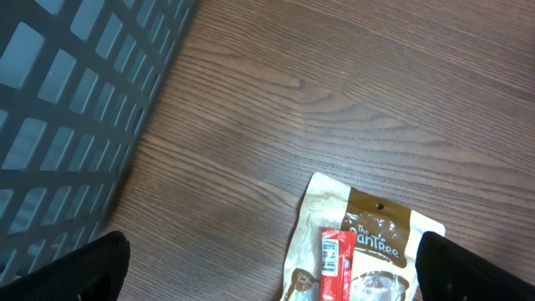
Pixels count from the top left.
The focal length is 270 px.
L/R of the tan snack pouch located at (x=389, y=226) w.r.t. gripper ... right
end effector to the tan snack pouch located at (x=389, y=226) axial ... 14.5 cm
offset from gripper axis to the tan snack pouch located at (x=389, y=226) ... right: 12.4 cm and down: 11.8 cm
